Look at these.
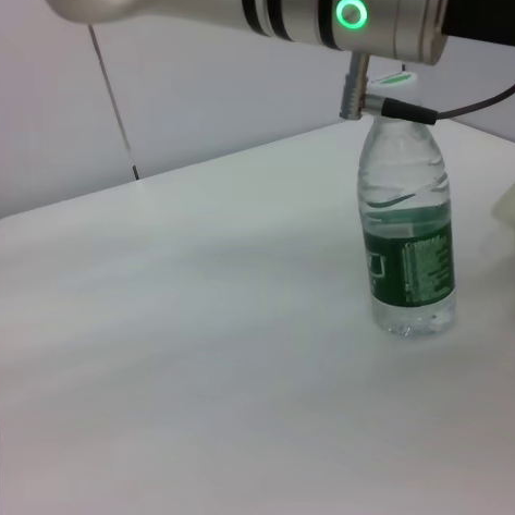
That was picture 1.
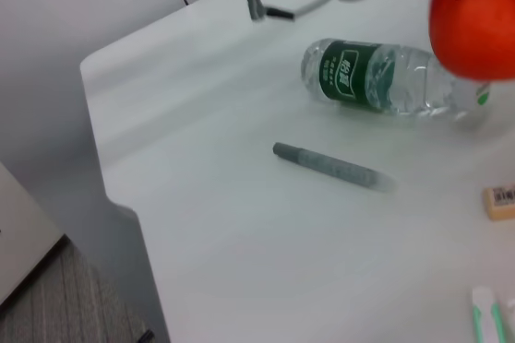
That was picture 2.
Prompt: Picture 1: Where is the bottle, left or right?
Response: right

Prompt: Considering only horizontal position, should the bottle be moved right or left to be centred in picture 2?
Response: left

